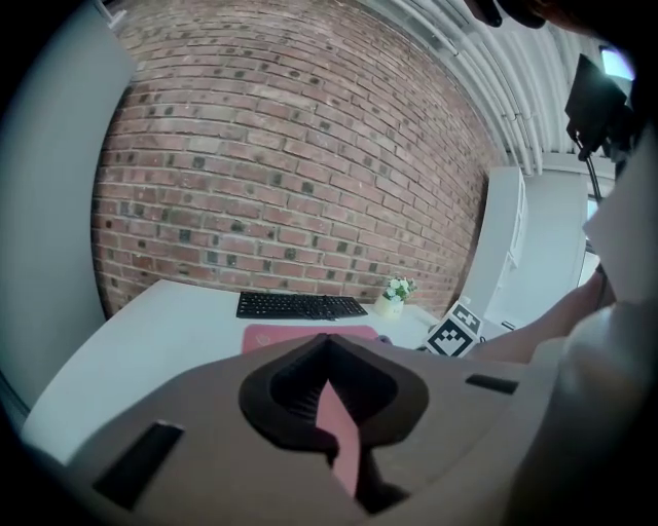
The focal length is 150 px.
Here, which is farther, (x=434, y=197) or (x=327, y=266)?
(x=434, y=197)

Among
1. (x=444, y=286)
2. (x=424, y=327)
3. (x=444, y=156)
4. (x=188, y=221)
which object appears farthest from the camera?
(x=444, y=286)

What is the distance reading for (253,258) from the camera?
1.628 ft

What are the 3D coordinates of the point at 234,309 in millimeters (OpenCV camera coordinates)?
(-267, 144, 403)

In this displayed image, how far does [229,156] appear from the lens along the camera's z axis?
37.8cm

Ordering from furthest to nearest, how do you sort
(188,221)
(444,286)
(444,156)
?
(444,286) → (444,156) → (188,221)

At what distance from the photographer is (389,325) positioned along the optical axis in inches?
21.30

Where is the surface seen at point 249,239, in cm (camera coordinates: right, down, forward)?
(-25.4, -6.7, 47.5)

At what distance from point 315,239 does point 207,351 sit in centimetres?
45.4

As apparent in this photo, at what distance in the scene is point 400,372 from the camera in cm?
5.7

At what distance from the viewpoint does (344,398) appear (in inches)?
3.28

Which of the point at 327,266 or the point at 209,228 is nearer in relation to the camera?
the point at 209,228

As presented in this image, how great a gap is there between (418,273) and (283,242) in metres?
0.762

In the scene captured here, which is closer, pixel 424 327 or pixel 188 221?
pixel 188 221

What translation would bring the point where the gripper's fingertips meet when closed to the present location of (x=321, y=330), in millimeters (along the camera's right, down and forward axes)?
(-24, 151, 319)

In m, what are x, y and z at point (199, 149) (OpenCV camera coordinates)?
(-0.391, -0.343, 0.335)

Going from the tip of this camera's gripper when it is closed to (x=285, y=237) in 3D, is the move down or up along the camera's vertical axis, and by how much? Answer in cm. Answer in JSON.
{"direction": "up", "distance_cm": 13.1}

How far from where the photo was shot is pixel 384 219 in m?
0.632

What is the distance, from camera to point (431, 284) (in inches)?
35.63

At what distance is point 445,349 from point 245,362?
26.4cm

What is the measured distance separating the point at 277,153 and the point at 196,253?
1.365 ft

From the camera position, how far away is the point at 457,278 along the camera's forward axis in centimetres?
104.5

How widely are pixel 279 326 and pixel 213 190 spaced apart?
1.485ft

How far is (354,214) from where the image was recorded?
578 millimetres

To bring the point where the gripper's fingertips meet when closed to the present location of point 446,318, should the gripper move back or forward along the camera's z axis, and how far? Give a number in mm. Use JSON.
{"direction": "forward", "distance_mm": 83}

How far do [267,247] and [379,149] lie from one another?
1.907 ft

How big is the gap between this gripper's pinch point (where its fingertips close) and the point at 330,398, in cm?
23.2
